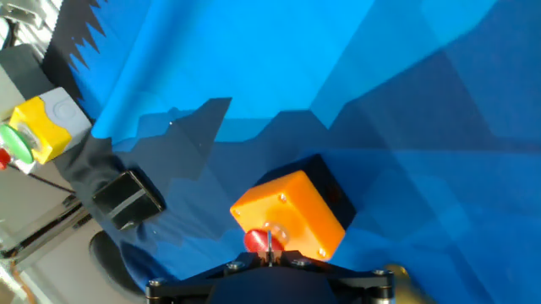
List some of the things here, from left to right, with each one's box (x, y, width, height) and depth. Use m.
- yellow object: [9, 97, 63, 67]; 0.510 m
- yellow emergency stop box: [9, 88, 82, 76]; 0.514 m
- black square object: [93, 171, 72, 59]; 0.590 m
- yellow object: [230, 171, 116, 89]; 0.308 m
- black square object: [254, 155, 103, 75]; 0.342 m

